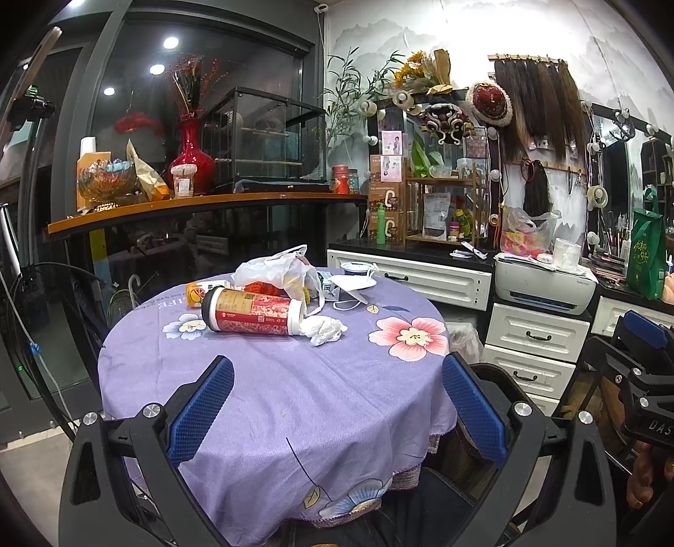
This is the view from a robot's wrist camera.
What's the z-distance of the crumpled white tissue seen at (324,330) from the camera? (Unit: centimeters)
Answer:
Roughly 42.4cm from the viewpoint.
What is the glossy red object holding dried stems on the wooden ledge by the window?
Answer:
A vase
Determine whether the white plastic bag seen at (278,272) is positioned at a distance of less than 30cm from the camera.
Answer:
No
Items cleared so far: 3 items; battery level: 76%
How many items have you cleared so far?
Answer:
3 items
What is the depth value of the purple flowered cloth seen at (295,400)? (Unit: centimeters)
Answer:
Maybe 29.2cm.
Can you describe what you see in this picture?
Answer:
Your grippers are in front of a round table with a purple floral cloth and some clutter on it, in a room with white drawers, a wooden ledge by a dark window, and hairpieces hanging on the wall.
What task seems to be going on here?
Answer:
Tidying up a cluttered table
